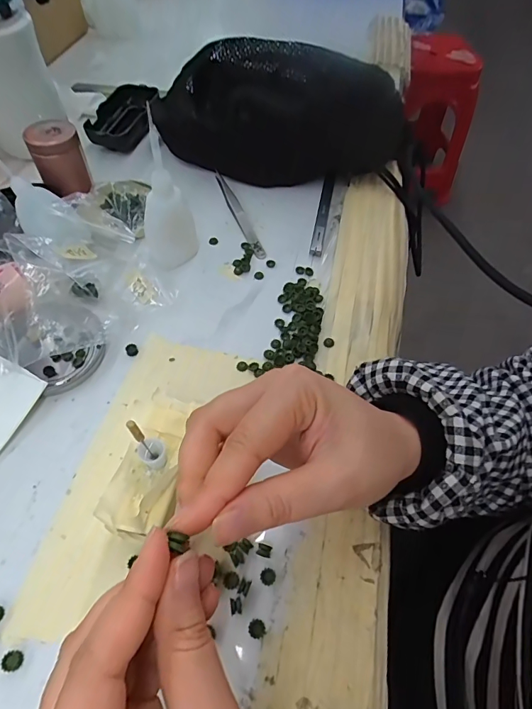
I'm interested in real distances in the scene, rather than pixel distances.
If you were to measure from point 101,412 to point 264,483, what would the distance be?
16.3 cm

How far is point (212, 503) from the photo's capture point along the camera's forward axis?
160 millimetres

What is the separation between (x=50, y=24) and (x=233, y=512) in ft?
2.31

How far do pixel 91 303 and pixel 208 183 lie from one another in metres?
0.19

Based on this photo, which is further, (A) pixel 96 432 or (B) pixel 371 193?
(B) pixel 371 193

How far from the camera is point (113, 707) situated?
121mm

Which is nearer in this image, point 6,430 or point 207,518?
point 207,518

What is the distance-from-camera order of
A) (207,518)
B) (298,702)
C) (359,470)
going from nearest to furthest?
1. (207,518)
2. (359,470)
3. (298,702)

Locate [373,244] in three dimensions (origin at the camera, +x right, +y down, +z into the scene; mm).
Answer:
(100, -103, 382)

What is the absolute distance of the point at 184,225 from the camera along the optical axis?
1.154 ft

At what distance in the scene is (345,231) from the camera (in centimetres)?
39.6

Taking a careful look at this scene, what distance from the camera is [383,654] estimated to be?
0.722ft

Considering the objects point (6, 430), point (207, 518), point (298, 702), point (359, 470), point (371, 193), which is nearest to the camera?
point (207, 518)

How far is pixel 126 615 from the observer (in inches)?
5.19

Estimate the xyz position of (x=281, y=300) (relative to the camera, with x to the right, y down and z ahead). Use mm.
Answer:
(14, -46, 348)

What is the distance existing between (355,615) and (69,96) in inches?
23.85

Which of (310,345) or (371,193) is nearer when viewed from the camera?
(310,345)

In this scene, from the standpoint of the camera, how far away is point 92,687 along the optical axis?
12.0 centimetres

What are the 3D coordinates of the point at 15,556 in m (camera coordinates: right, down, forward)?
(-0.144, 0.116, 0.236)

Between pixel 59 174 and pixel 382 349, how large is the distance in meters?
0.33

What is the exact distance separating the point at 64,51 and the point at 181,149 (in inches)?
13.94

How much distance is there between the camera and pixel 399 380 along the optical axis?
0.826 ft

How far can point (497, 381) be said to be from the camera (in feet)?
1.00
